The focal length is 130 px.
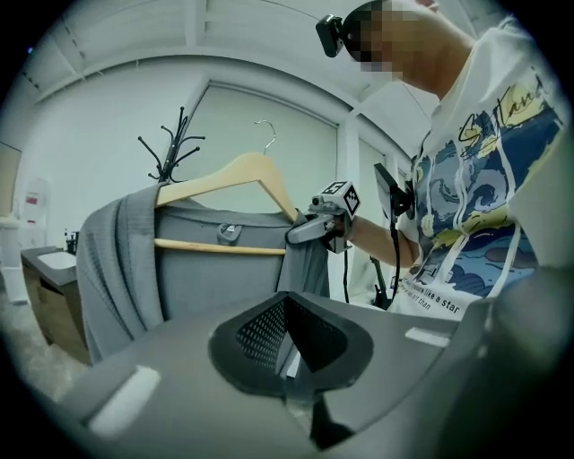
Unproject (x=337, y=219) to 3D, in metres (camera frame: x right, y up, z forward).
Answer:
(0.105, 0.018, 0.272)

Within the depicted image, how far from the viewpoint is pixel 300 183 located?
1.190 m

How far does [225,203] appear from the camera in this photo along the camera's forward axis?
954mm

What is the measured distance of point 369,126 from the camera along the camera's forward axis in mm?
1402

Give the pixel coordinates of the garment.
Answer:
[207,268]

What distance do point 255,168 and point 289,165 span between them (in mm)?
1048

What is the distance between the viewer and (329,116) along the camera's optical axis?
1.269 metres

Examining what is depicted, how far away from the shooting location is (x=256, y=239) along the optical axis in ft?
0.748

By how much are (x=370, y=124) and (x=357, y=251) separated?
171.7 cm

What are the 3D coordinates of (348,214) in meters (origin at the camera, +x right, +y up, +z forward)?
(0.127, 0.027, 0.266)

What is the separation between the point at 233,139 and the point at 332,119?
1.174m

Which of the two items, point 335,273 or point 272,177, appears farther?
point 335,273

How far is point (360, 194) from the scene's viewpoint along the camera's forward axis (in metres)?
1.499

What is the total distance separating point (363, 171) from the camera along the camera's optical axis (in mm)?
1535

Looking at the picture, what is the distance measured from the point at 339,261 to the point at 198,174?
4.616 feet

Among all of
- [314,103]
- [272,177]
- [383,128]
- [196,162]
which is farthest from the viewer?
[383,128]

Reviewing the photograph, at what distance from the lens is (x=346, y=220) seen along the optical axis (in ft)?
0.874

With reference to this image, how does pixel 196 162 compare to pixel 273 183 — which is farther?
pixel 196 162

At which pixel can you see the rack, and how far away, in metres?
[170,151], 0.525 metres
